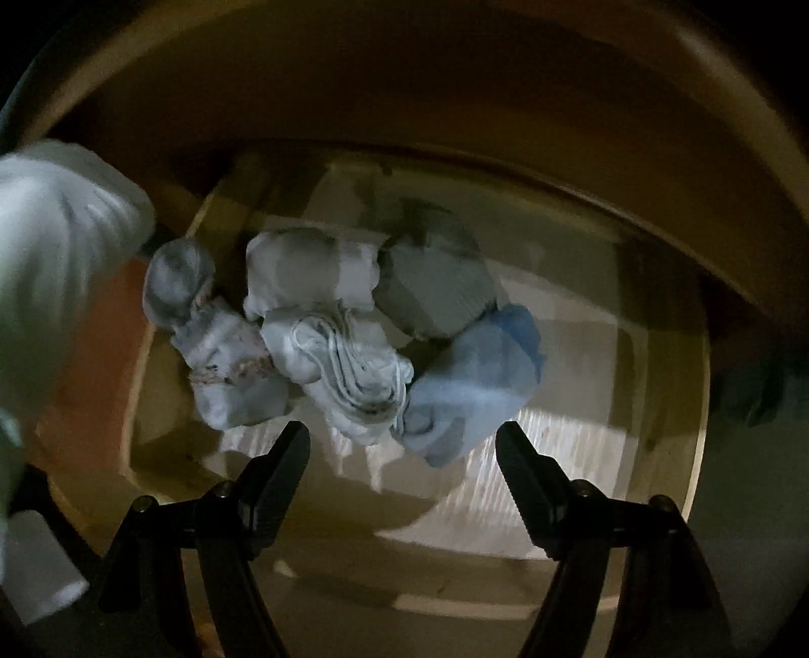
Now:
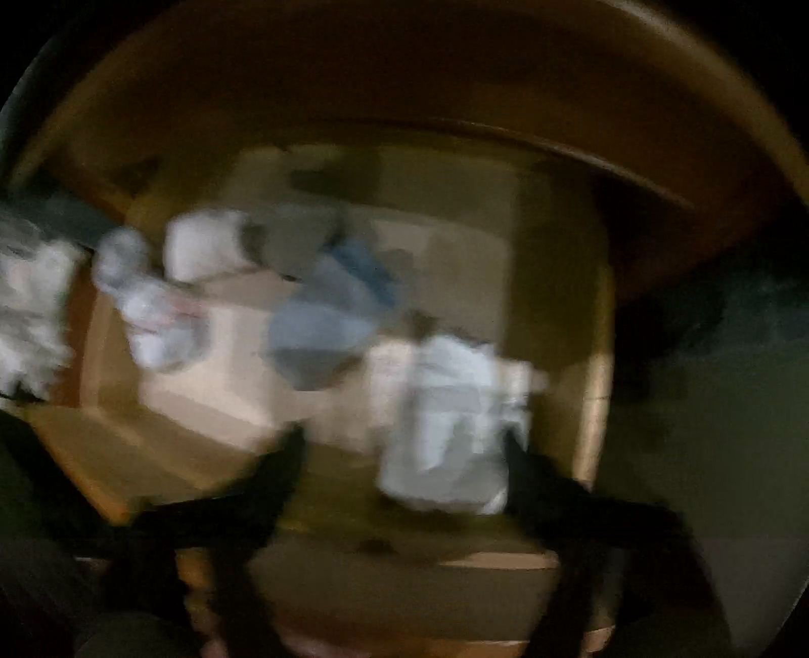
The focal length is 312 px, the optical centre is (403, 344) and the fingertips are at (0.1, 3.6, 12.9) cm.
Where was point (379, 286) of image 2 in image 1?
[537, 358]
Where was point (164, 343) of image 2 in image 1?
[241, 396]
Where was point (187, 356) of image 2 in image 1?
[274, 415]
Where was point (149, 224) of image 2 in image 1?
[218, 237]
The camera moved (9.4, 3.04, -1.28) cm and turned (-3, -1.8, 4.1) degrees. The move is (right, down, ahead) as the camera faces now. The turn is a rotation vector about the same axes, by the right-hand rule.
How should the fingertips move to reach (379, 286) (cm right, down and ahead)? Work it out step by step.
Match in image 1: (537, 358)
Lens distortion: small
With the camera's turn undone = (537, 358) rotated by (3, 1.8, -4.1) degrees = (549, 332)
Shift in x = 549 - 379 = 170 px
Pixels from centre = 549 - 403 = 146 px
Depth = (focal length · move right - pixels from centre · move ahead) / shift = (312 · 9.4 - 146 · (-1.28)) / 170 = (2932.8 - (-186.88)) / 170 = 3119.68 / 170 = 18.4 cm
Right of the camera = (x - centre x) · depth / focal length = (379 - 403) · 18.4 / 312 = -1.4 cm
Down from the camera = (y - centre y) · depth / focal length = (286 - 344) · 18.4 / 312 = -3.4 cm
From the fingertips = (right, down, depth) - fingertips = (-1.4, -3.4, 18.4) - (0.1, 3.6, 12.9) = (-1.5, -7.0, 5.5) cm
Between the fingers? no
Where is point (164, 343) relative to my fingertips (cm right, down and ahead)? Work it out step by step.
Match in image 1: (241, 396)
Lens distortion: too large to triangulate
Estimated depth ≈ 18.9 cm
Right of the camera ≈ -18.5 cm
Down from the camera ≈ 0.0 cm
From the fingertips = (right, down, depth) - fingertips = (-18.5, 0.0, 18.9) - (0.1, 3.6, 12.9) = (-18.6, -3.6, 6.0) cm
Between the fingers? no
